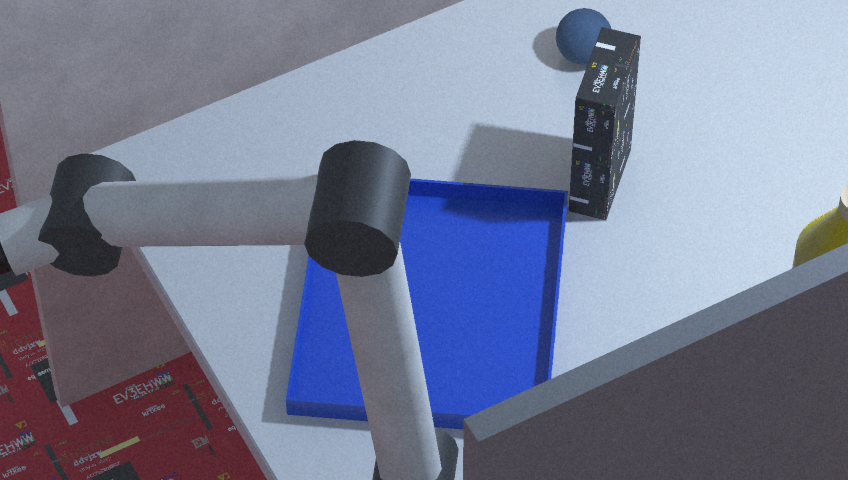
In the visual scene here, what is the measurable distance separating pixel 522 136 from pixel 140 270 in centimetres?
74.8

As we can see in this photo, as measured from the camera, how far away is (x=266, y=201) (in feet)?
6.637

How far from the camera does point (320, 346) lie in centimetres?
255.3

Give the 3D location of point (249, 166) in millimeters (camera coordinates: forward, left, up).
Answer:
(2684, 170, 72)

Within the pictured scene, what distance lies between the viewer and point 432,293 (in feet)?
8.492

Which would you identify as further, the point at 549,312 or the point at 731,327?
the point at 549,312

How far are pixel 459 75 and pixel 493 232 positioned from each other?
0.201 meters

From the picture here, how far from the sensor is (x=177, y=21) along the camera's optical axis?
2.993 metres

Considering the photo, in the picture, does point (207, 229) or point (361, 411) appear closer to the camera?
point (207, 229)

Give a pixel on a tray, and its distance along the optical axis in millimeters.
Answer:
[459,302], 2582 millimeters

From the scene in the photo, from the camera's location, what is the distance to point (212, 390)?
3.441 metres

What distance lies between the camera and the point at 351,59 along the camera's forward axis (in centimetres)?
276.5

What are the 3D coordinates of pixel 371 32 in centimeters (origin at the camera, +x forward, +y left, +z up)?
(317.7, 6.1, 24.0)

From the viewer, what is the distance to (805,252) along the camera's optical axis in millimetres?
2317

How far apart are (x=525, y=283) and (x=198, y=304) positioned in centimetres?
30.9

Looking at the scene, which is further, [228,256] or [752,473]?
[228,256]

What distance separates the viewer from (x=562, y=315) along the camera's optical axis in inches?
101.43

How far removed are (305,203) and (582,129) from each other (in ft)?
1.979
